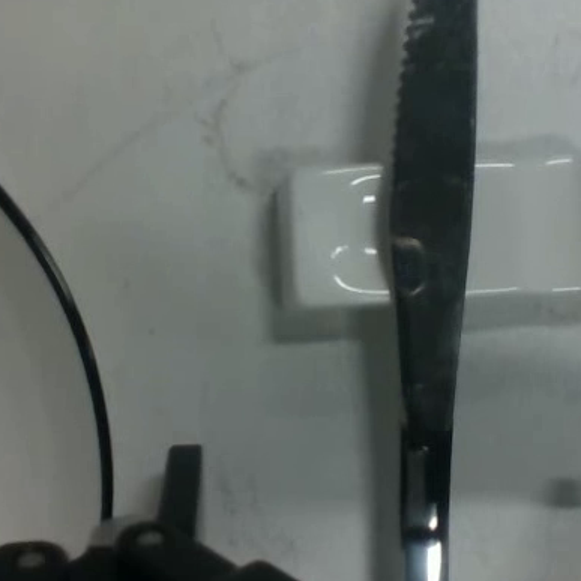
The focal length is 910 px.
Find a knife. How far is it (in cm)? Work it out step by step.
Position in the image: (433, 295)
Opposite edges: (390, 278), (466, 283)
Span in the image = √((466 − 390)² + (283 − 278)²) = 76 px
Real span ≈ 1.6 cm
Distance = focal length × real span ÷ span in the image = 910 × 1.6 ÷ 76 = 19.2 cm
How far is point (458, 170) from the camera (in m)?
0.185
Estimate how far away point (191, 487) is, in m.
0.152
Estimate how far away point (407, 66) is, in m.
0.185
